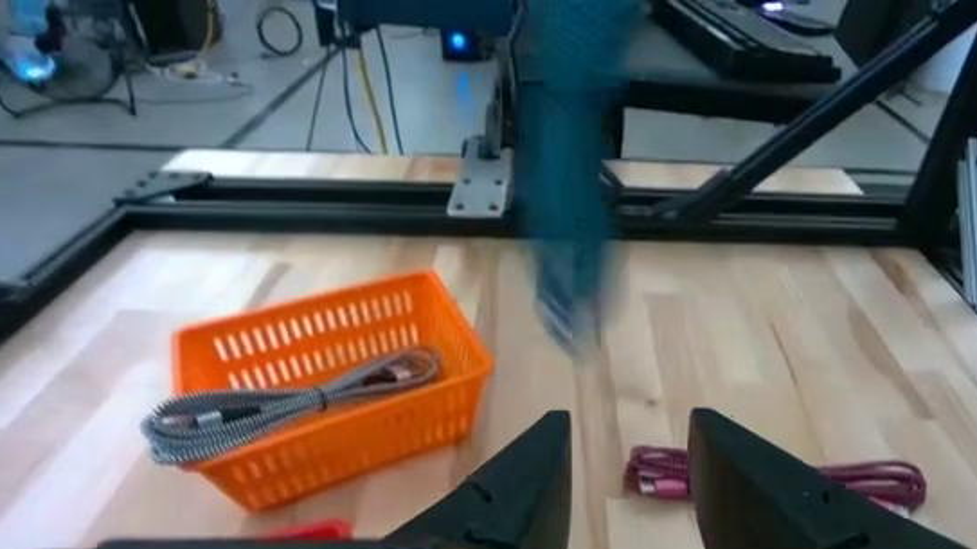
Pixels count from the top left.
The forward offset of the orange basket near column 286, row 344 from the gripper's fingertips along the tool axis is 0.235 m.
Compared with the jaws, the orange basket near column 286, row 344 is off to the left.
